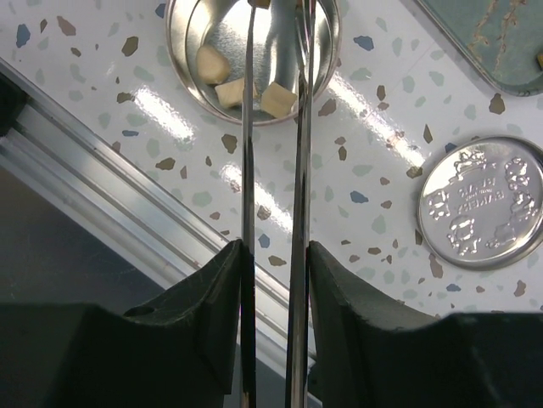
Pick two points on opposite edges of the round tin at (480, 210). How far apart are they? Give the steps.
Actual span ≈ 13.7 cm
Opposite edges: (480, 138), (480, 269)
Apparent span = 269 − 138 = 131 px
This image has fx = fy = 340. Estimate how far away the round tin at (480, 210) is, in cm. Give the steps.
Distance = focal length × actual span / apparent span = 340 × 13.7 / 131 = 35.6 cm
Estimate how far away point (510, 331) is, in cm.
3.2
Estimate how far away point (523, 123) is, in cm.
31.9
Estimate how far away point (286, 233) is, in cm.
35.1
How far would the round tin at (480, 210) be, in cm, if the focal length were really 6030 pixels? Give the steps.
Distance = focal length × actual span / apparent span = 6030 × 13.7 / 131 = 630.6 cm
